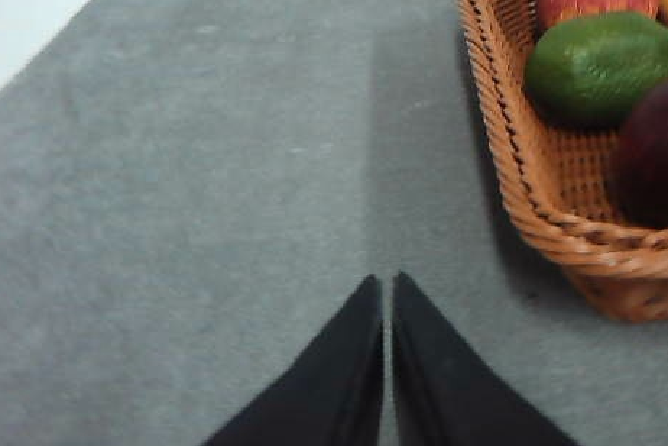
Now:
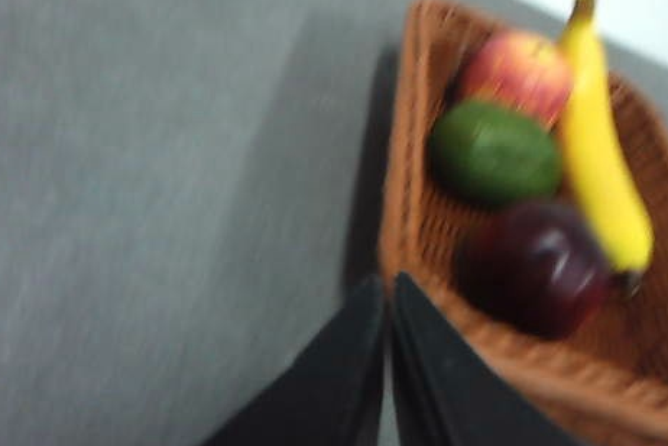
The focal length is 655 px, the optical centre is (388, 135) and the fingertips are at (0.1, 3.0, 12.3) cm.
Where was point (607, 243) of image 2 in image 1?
out of view
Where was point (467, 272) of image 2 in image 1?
[623, 194]
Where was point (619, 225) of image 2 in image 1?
out of view
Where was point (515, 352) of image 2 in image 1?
out of view
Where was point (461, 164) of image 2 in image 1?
[569, 91]
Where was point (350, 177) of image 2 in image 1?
[469, 161]
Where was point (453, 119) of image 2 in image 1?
[540, 54]
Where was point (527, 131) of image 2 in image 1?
[625, 26]
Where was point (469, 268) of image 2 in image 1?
[622, 187]
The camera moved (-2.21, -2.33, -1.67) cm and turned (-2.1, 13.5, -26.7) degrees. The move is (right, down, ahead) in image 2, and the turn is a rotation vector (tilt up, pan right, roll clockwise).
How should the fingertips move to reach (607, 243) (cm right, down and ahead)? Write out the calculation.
Match in image 1: out of view, so can't triangulate
Depth ≈ 34.8 cm
Right of the camera = (x - centre x) × depth / focal length = (607 - 388) × 34.8 / 655 = 11.6 cm
Down from the camera = (y - centre y) × depth / focal length = (243 - 135) × 34.8 / 655 = 5.7 cm
From the fingertips = (right, down, depth) - fingertips = (11.6, 5.7, 34.8) - (0.1, 3.0, 12.3) = (11.5, 2.7, 22.5) cm
Between the fingers? no
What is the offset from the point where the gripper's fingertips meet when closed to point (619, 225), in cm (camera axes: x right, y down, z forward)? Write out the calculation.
Match in image 1: out of view, so can't triangulate
Depth ≈ 35.5 cm
Right of the camera = (x - centre x) × depth / focal length = (619 - 388) × 35.5 / 655 = 12.5 cm
Down from the camera = (y - centre y) × depth / focal length = (225 - 135) × 35.5 / 655 = 4.9 cm
From the fingertips = (right, down, depth) - fingertips = (12.5, 4.9, 35.5) - (0.1, 3.0, 12.3) = (12.4, 1.9, 23.2) cm
Between the fingers? no
